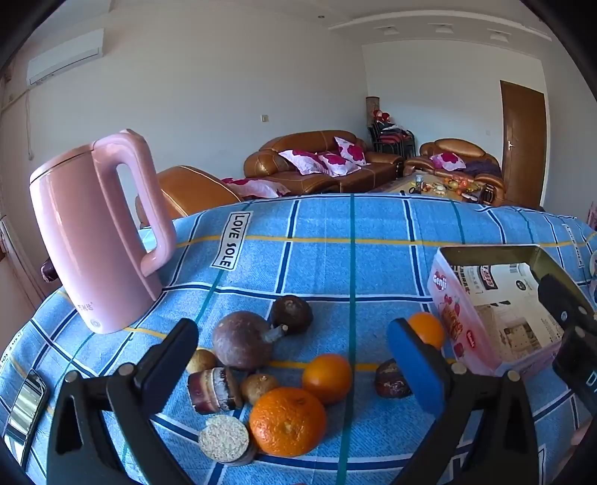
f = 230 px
Q: Judging by depth only, is the spot at (317, 104) nearer to the viewer than the spot at (230, 138)?
A: nope
Q: Camera distance of the spot at (324, 74)? No need to be exact. Reply in plain English.
A: I'd say 266 centimetres.
Q: From this vantage point, how far off is the spot at (346, 219)? No need to be exact. Reply in plain English.
A: The spot at (346, 219) sits about 29 centimetres away.
